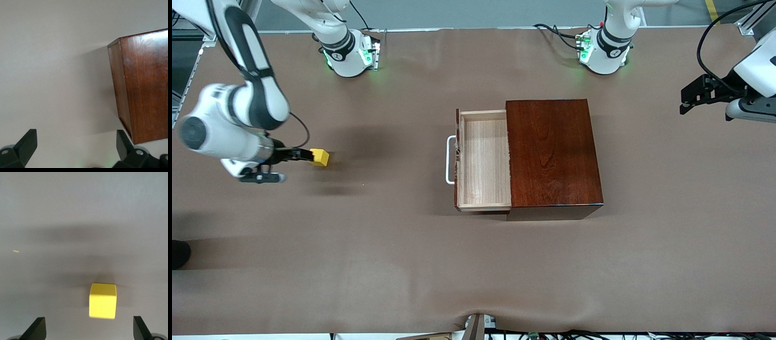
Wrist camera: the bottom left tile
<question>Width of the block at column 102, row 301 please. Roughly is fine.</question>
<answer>2 inches</answer>
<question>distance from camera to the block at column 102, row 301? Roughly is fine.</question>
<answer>10 inches</answer>
